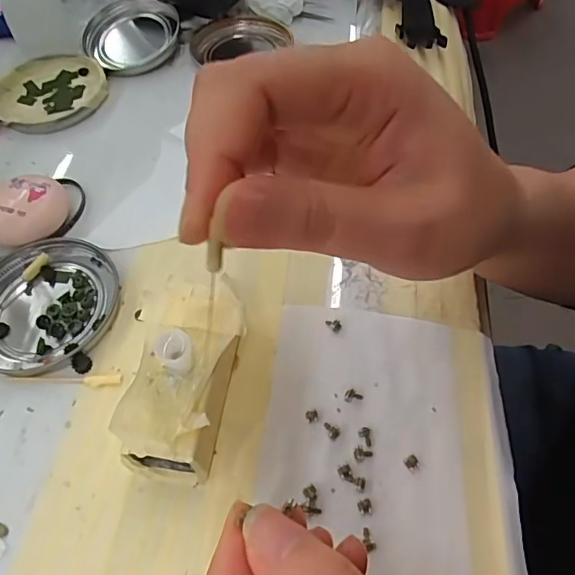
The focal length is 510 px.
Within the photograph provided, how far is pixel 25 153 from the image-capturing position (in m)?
0.342

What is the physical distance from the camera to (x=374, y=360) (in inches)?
9.80

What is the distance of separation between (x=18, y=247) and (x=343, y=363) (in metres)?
0.194

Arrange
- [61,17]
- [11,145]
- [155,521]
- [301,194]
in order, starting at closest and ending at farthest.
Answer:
[301,194] < [155,521] < [11,145] < [61,17]

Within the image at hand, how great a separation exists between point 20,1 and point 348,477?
0.394 meters

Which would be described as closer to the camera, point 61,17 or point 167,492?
point 167,492

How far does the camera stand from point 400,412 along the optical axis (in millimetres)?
238

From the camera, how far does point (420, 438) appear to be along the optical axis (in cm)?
23.1

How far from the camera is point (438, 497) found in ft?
0.720

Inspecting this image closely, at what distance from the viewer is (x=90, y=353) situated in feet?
0.857

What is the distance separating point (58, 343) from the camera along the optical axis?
0.873 ft

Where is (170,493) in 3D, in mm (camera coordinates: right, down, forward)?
(-50, 88, 225)

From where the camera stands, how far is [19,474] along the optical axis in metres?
0.234

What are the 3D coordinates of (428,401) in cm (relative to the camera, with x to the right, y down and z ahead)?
(6.5, 5.2, 23.9)

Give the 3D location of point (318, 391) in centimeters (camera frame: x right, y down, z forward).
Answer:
(1.5, 4.9, 24.6)

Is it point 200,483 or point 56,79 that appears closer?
point 200,483

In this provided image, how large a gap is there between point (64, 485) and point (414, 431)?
0.155 meters

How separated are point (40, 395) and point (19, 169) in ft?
0.549

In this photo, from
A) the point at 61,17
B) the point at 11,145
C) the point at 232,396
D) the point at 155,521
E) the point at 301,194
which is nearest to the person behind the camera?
the point at 301,194

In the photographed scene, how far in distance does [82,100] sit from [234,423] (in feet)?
0.885

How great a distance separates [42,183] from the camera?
0.971ft

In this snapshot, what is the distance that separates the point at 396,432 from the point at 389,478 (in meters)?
0.020

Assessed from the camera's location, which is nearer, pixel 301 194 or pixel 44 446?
pixel 301 194
